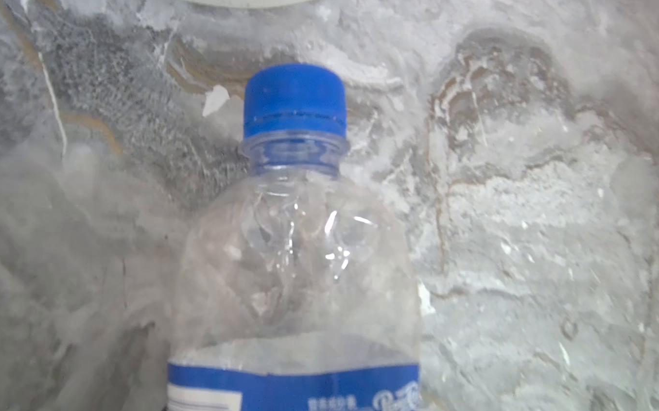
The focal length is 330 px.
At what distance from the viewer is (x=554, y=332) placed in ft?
0.637

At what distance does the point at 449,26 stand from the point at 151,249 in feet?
0.571

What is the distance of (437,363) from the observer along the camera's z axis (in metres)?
0.152

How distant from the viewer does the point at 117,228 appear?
9.5 centimetres

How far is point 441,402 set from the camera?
0.492 feet

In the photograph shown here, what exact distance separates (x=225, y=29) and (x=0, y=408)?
13.3cm

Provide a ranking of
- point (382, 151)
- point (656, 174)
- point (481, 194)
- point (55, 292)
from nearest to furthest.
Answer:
point (55, 292)
point (382, 151)
point (481, 194)
point (656, 174)

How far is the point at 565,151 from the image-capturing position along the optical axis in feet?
0.714

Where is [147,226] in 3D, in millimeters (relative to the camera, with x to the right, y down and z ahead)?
(-60, 7, 100)

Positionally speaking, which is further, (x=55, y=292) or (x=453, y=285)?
(x=453, y=285)

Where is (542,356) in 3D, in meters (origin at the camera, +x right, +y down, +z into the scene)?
(0.111, 0.075, 0.187)

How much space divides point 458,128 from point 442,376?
111 mm

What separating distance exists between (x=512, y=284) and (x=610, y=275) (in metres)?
0.089

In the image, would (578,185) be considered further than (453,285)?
Yes

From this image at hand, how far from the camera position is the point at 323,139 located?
8.7 cm

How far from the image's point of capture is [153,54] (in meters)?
0.107

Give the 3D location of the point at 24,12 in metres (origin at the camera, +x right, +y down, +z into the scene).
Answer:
(-0.093, -0.056, 0.090)

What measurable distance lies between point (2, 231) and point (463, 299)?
180 mm

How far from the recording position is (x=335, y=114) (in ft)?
0.293

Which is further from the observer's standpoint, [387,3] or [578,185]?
[578,185]

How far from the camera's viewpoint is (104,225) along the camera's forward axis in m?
0.094

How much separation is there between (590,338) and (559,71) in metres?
0.149

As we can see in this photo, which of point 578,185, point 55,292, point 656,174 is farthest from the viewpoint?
point 656,174
